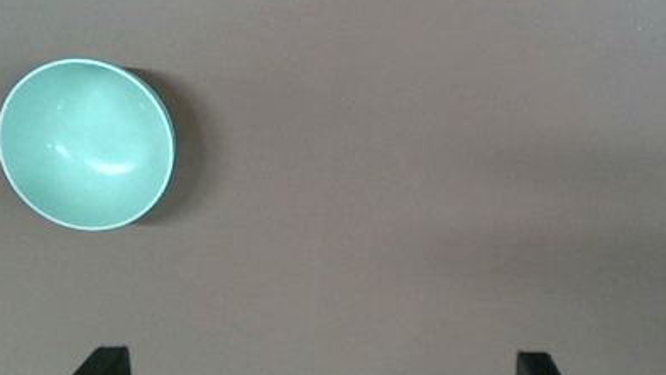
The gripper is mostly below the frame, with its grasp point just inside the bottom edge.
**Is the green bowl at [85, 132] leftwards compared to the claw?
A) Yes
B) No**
A

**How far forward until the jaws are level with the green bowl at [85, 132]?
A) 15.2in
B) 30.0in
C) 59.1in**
A

